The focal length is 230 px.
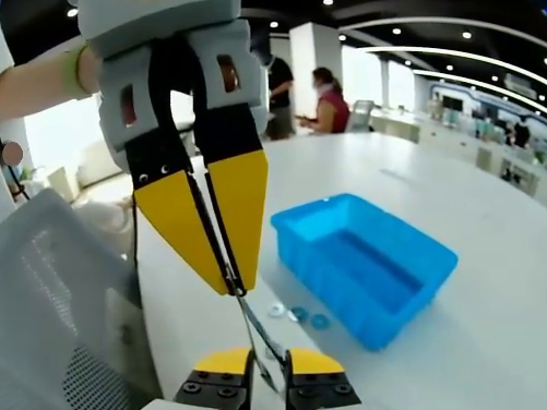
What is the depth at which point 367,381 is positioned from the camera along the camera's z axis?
0.411ft

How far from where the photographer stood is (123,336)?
0.531ft

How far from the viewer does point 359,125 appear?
1.89 meters

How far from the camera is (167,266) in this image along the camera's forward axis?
25.5 centimetres

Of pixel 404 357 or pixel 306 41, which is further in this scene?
pixel 306 41

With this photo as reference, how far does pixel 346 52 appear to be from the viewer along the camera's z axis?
12.819 ft

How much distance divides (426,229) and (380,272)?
0.488 ft

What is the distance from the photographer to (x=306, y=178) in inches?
19.63

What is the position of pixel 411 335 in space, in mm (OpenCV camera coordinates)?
(124, 111, 155)

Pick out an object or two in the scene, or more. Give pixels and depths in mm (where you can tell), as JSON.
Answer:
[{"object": "blue container", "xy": [364, 266], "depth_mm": 238}, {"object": "tweezers", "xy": [254, 326]}]

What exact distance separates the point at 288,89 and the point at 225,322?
255.0 cm

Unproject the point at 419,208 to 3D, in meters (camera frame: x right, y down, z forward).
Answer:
(0.266, -0.001, 0.364)

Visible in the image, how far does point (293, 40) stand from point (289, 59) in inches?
19.85

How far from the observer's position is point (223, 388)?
0.06m

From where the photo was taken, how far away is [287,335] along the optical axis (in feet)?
0.56

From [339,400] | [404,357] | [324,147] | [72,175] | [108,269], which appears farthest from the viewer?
[72,175]

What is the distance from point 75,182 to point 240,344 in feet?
13.96

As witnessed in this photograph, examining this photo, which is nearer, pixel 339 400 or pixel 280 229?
pixel 339 400
